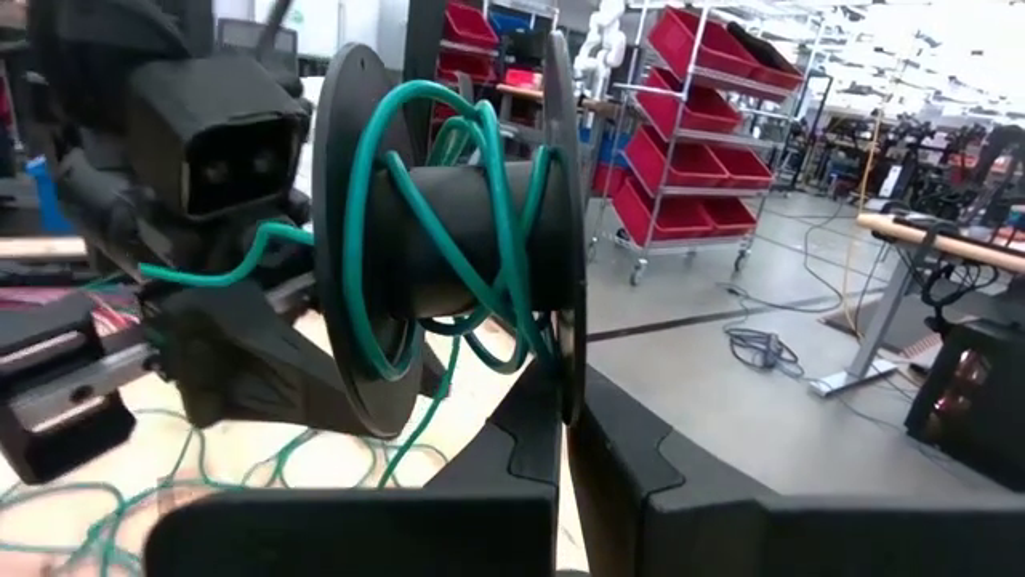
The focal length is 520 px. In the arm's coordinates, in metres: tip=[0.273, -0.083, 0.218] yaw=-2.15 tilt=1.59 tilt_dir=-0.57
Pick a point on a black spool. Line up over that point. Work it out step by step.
Black spool: at (422, 270)
Spot straight below the gripper: (565, 379)
Offset right in the image: about -0.033 m
Offset up in the image: about 0.007 m
Image right, in the arm's axes = (cos(yaw), sin(yaw)) = (cos(-2.15), sin(-2.15)) = (-0.547, -0.837)
Image up, in the arm's axes = (-sin(yaw), cos(yaw)) = (0.837, -0.547)
Move = offset right * image right + offset up * image up = -0.033 * (-0.547, -0.837) + 0.007 * (0.837, -0.547) = (0.024, 0.024) m
Goal = tip + move = (0.273, -0.083) + (0.024, 0.024) = (0.297, -0.059) m
Length of the move = sqrt(0.024^2 + 0.024^2) = 0.034 m
Lined up to begin with (within 0.02 m)? 0.034 >= 0.02, so no
